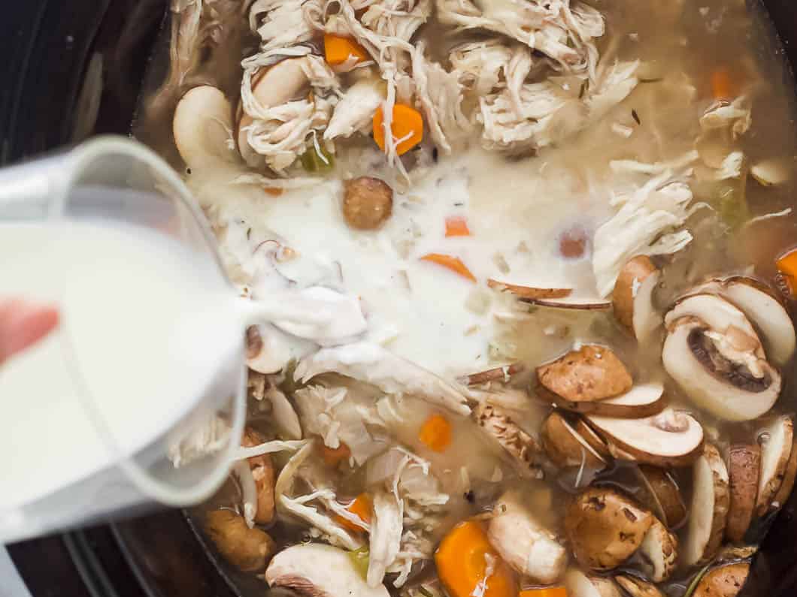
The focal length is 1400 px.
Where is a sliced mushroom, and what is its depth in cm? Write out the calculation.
Location: (707, 507)
Edges: (700, 562), (714, 446)
Apparent size = √((714 - 700)² + (562 - 446)²) = 117 px
True size ≈ 3.5 cm
Distance = focal length · true size / apparent size = 1400 · 3.5 / 117 = 41.9 cm
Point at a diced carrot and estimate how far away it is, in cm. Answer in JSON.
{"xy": [474, 571], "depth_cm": 43.2}
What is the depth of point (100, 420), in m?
0.31
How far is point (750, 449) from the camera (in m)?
0.43
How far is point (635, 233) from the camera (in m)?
0.43
